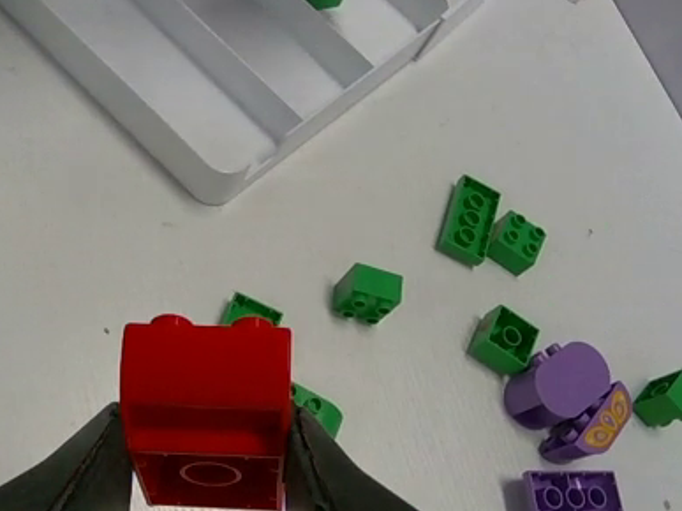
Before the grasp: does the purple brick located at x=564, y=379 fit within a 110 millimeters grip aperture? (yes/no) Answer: yes
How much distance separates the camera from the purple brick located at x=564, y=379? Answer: about 429 millimeters
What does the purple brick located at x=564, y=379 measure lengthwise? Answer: about 68 millimeters
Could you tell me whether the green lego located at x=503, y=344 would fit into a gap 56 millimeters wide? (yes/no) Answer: yes
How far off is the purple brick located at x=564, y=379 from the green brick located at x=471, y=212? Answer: about 136 millimeters
